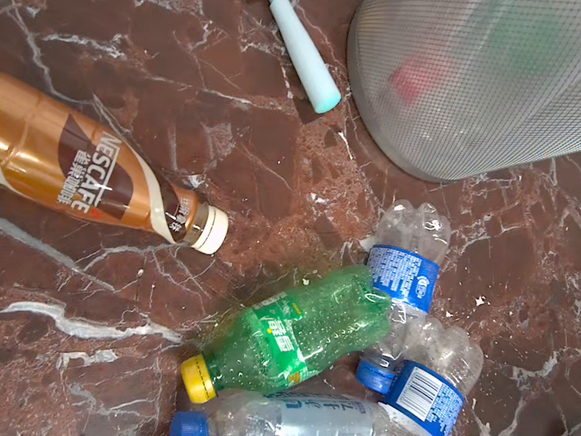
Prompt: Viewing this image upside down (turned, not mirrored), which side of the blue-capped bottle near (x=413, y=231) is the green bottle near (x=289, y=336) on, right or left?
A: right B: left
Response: A

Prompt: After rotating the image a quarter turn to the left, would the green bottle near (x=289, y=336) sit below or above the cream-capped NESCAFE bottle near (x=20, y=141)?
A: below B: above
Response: B

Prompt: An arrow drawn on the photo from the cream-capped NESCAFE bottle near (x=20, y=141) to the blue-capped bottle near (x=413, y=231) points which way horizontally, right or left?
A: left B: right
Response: B

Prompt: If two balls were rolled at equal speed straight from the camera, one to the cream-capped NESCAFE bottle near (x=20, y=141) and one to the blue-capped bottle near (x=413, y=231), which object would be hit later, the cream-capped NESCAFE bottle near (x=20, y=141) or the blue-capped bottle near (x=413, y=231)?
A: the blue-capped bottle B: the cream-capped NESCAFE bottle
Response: A

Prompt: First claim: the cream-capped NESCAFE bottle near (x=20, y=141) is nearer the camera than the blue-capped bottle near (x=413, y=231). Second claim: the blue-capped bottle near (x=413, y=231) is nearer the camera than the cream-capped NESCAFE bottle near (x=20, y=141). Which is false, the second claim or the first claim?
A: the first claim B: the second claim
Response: B

